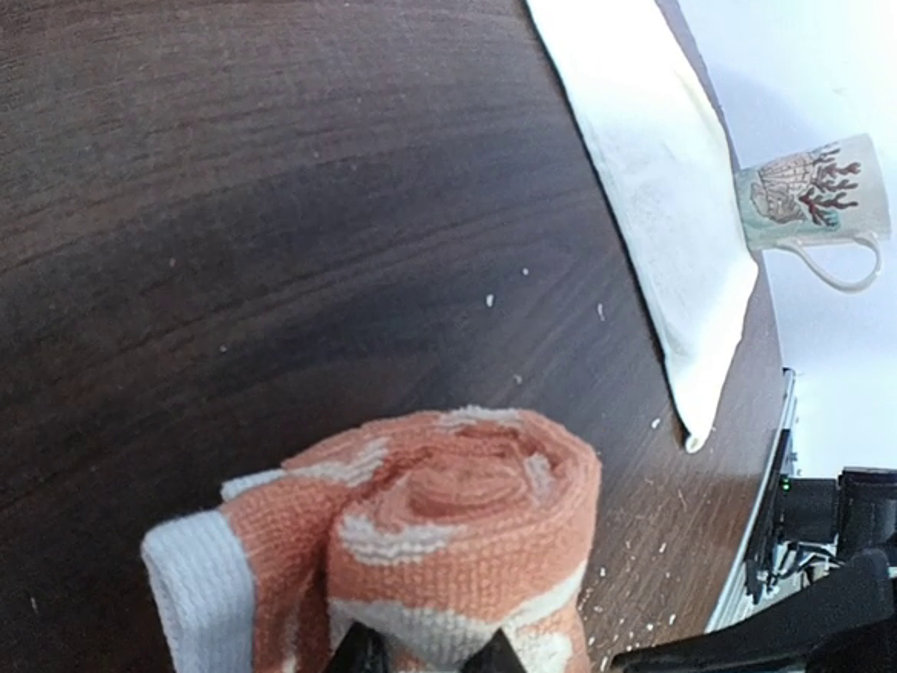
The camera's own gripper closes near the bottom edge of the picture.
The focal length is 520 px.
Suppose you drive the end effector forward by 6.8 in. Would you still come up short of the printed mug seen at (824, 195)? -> yes
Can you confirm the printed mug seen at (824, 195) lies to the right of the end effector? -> yes
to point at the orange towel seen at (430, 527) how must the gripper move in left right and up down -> 0.0 in right, 1.4 in up
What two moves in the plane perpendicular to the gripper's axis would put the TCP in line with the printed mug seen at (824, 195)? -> 12.6 in right, 3.5 in up
